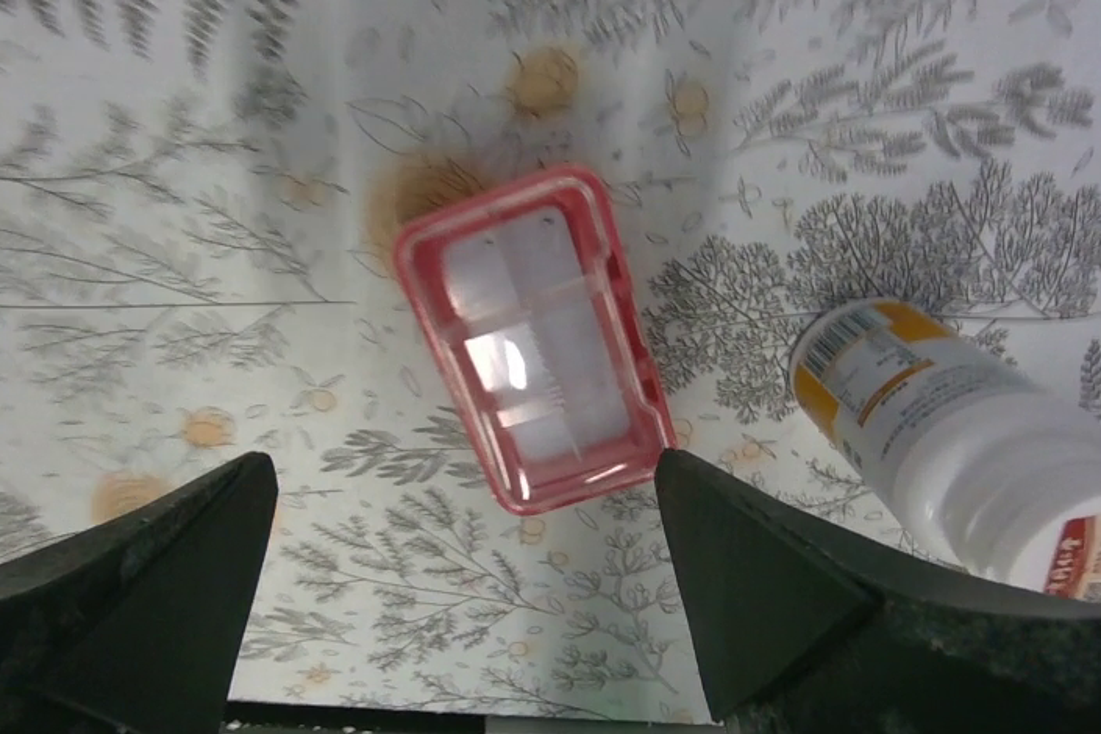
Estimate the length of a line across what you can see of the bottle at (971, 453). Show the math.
Real span ≈ 5.0 cm
Edges: (919, 540), (1020, 374)
Apparent span = √((1020 - 919)² + (540 - 374)²) = 194 px
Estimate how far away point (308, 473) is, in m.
0.267
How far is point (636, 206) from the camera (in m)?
0.219
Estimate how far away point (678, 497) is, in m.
0.136
